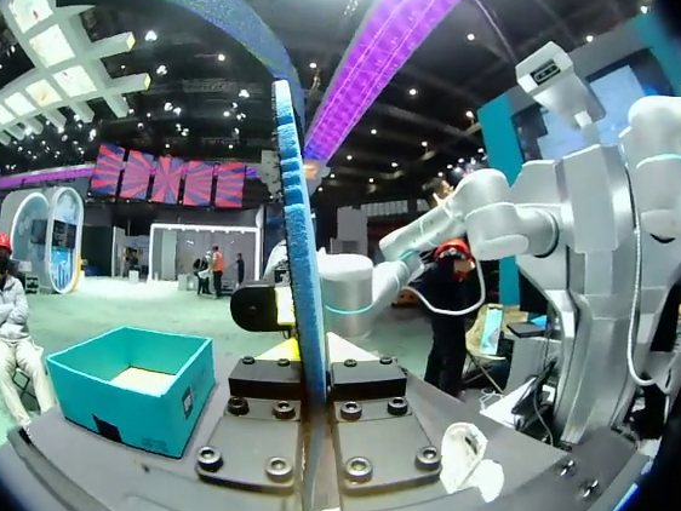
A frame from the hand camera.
Query: Check whether pixel column 522, row 231 lies at a greater depth than pixel column 406, row 138.
Result: No
Query: How far off is pixel column 227, row 170 from whoever took this picture? Tell me briefly.
Result: Maybe 6.27 m.
Query: How far is pixel column 211, row 390 from where the picture was taken? Tell me briefly.
Result: Approximately 0.56 m.
Query: How far back from the lens is pixel column 522, row 328? Tell me briefly.
Result: Around 1.07 m.
